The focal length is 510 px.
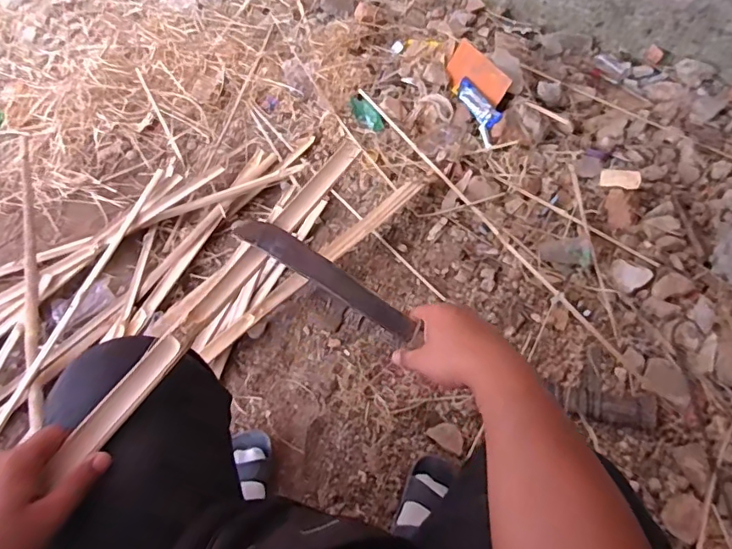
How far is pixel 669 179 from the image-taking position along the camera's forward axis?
1133 millimetres

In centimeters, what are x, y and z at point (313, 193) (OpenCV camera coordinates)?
(-5.9, -9.2, 56.5)

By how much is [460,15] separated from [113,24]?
1.003m

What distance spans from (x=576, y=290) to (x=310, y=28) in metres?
0.976

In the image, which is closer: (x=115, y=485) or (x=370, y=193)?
(x=115, y=485)

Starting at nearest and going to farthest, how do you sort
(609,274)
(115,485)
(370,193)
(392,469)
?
(115,485) → (392,469) → (609,274) → (370,193)

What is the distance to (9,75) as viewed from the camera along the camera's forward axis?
4.494 ft

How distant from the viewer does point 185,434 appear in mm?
509

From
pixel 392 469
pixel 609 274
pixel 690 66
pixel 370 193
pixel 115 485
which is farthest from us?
pixel 690 66

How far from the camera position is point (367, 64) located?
4.206 feet

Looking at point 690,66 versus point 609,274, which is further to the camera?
point 690,66

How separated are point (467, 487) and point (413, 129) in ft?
2.848

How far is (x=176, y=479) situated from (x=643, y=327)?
2.833 feet

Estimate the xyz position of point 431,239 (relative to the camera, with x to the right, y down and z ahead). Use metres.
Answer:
(0.141, -0.079, 1.094)

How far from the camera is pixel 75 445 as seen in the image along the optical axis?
451 mm

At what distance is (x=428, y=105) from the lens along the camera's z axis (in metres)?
1.207

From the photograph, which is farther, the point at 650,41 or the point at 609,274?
the point at 650,41

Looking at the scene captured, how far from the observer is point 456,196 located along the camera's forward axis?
1113 mm

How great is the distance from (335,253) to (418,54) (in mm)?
667

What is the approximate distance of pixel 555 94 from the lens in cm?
122.4

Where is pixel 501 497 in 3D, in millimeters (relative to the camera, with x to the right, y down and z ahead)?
(107, 173, 415)

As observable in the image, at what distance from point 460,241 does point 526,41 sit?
688 mm

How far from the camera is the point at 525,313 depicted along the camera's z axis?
99.8 centimetres
